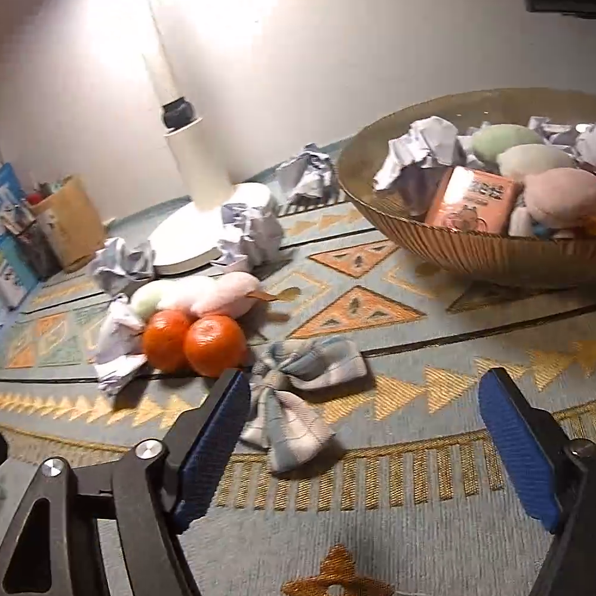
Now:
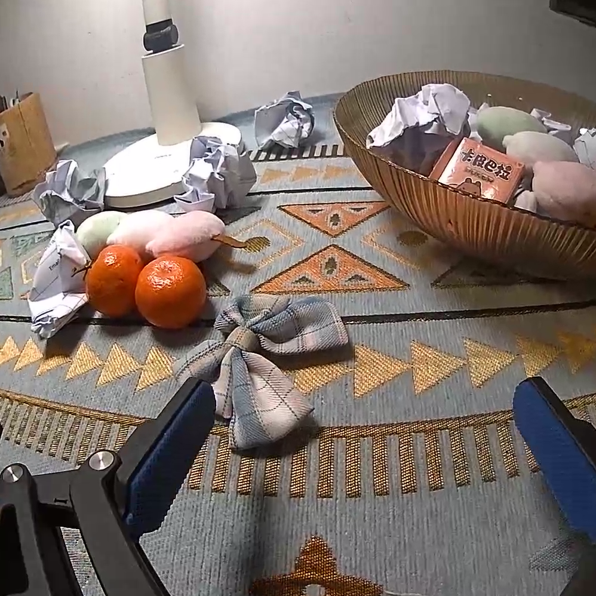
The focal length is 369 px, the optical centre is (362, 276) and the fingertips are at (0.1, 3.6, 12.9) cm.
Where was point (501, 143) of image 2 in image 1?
[495, 162]
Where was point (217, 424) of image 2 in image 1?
[258, 454]
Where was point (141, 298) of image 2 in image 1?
[190, 354]
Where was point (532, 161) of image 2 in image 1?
[521, 176]
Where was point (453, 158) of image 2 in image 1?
[448, 189]
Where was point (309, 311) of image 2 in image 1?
[331, 350]
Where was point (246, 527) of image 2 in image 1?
[281, 537]
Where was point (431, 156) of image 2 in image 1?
[433, 188]
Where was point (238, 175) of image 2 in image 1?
[265, 234]
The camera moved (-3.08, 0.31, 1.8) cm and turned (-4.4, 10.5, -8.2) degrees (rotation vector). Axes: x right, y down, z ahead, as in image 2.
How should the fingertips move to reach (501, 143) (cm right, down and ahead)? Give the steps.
Match in image 1: (495, 162)
Lens distortion: large, but it mostly cancels out here
Corrected for the turn = (495, 162) rotated by (4.4, -10.5, 8.2) degrees = (441, 152)
Disparity in x = 441 - 501 = -60 px
Pixels from centre = 441 - 362 = 79 px
Depth = (focal length * move right - pixels from centre * move ahead) / disparity = (369 * (-3.08) - 79 * 1.8) / (-60) = (-1136.52 - 142.2) / (-60) = -1278.72 / (-60) = 21.3 cm
Right of the camera ≈ 8.9 cm
Down from the camera ≈ -8.5 cm
Offset = (right, down, depth) - fingertips = (8.9, -8.5, 21.3) - (0.1, 3.6, 12.9) = (8.8, -12.1, 8.4) cm
Is that point where the fingertips would close? no
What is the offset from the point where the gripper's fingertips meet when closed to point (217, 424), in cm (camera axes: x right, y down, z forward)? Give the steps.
Match in image 1: (258, 454)
Lens distortion: large, but it mostly cancels out here
Corrected for the turn = (258, 454) rotated by (4.4, -10.5, 8.2) degrees = (161, 410)
Disparity in x = 161 - 217 = -56 px
Pixels from centre = 161 - 362 = -201 px
Depth = (focal length * move right - pixels from centre * move ahead) / disparity = (369 * (-3.08) - (-201) * 1.8) / (-56) = (-1136.52 - (-361.8)) / (-56) = -774.72 / (-56) = 13.8 cm
Right of the camera ≈ -6.2 cm
Down from the camera ≈ 6.3 cm
Offset = (right, down, depth) - fingertips = (-6.2, 6.3, 13.8) - (0.1, 3.6, 12.9) = (-6.3, 2.7, 0.9) cm
Is that point where the fingertips would close? no
